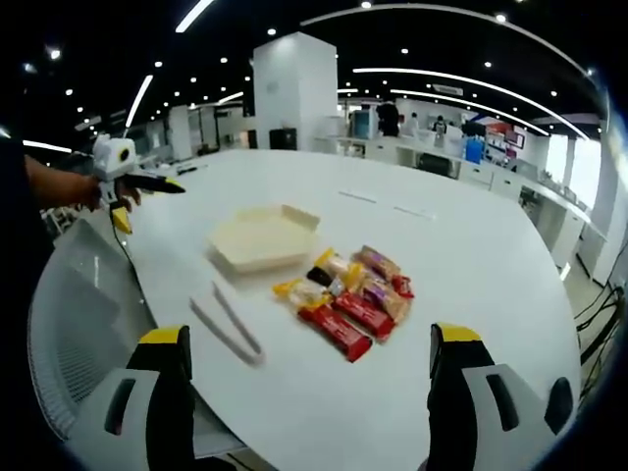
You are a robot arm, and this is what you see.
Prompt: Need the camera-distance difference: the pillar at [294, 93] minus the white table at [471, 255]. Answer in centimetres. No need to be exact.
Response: 218 cm.

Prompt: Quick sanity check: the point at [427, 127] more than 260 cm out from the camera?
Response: Yes.

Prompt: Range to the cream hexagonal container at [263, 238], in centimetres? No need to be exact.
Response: 41 cm.

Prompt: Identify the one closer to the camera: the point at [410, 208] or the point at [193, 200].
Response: The point at [410, 208].

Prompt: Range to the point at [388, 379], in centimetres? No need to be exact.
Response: 17 cm.

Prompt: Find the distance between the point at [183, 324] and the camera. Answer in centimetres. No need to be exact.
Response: 23 cm.

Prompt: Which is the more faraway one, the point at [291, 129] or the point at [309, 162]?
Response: The point at [291, 129].

